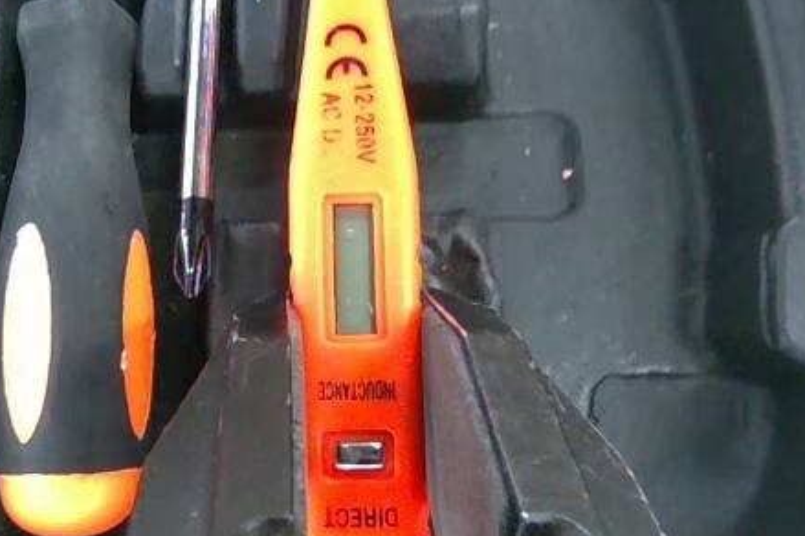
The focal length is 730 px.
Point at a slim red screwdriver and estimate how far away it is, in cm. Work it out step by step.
Position in the image: (352, 184)
Opposite edges: (288, 240), (420, 236)
Size in the image = sqrt((420 - 288)**2 + (240 - 236)**2) = 132 px
Actual size ~ 1.6 cm
Distance from the camera = focal length * actual size / size in the image = 730 * 1.6 / 132 = 8.8 cm
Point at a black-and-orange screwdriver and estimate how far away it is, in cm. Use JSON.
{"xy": [68, 369], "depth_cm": 9.9}
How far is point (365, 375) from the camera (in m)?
0.09
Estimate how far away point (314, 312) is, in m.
0.09
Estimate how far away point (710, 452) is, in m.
0.11
